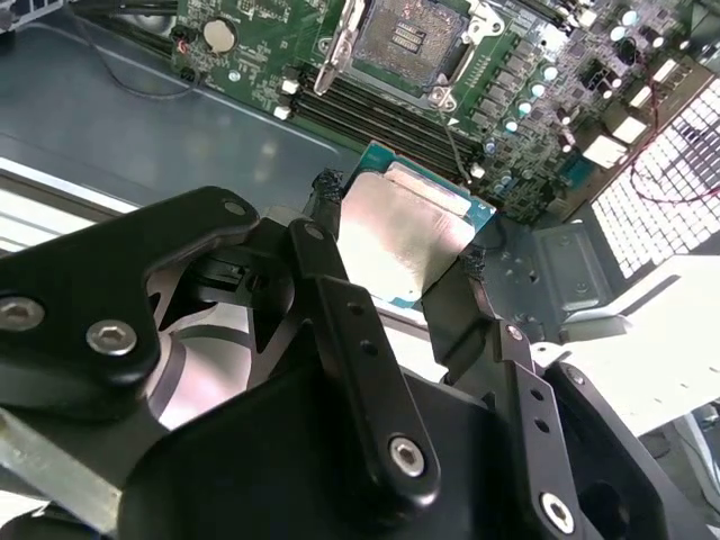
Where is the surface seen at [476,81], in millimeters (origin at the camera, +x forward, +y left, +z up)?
(299, -80, 125)

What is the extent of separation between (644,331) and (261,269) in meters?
0.237

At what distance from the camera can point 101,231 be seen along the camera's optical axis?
0.081 metres

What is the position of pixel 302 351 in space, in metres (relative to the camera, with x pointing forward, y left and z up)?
(0.092, 0.011, -0.017)

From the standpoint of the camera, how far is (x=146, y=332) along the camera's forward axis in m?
0.068

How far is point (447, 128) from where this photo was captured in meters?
0.321

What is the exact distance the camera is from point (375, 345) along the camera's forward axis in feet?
0.261

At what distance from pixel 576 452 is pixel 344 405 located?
0.063 m

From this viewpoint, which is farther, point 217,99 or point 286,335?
point 217,99

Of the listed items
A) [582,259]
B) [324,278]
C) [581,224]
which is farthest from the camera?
[581,224]

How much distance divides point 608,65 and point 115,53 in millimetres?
329

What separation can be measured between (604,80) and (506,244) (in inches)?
4.95

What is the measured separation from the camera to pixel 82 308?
6.6 cm

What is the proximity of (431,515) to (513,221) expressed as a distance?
33.7 cm

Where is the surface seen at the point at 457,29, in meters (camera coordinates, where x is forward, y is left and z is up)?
(0.277, -0.062, 0.149)

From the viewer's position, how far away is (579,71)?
0.288m

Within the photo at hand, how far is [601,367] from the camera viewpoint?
0.859 feet

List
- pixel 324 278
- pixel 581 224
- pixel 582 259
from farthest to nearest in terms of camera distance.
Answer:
pixel 581 224 > pixel 582 259 > pixel 324 278

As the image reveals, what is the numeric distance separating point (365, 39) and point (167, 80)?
140 millimetres

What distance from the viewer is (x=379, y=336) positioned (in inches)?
3.23

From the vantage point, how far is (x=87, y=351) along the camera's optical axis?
0.061 meters

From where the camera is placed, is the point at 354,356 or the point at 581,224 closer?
the point at 354,356

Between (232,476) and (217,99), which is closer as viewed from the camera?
(232,476)
